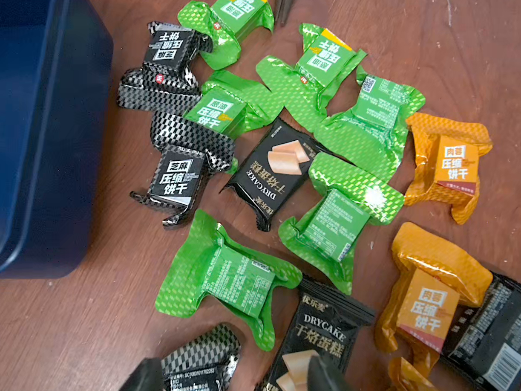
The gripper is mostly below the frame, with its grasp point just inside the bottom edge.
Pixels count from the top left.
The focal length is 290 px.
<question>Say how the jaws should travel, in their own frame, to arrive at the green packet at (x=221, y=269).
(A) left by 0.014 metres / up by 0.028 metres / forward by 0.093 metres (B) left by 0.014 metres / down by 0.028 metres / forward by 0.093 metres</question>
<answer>B</answer>
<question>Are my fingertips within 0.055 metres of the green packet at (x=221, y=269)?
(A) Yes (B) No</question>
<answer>B</answer>
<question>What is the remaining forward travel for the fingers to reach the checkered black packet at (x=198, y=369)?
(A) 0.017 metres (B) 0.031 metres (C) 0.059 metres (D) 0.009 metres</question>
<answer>C</answer>
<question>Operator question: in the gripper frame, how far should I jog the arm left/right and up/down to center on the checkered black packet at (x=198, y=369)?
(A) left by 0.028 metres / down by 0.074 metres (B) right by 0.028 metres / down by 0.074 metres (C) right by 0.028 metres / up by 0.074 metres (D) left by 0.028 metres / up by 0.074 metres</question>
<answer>A</answer>
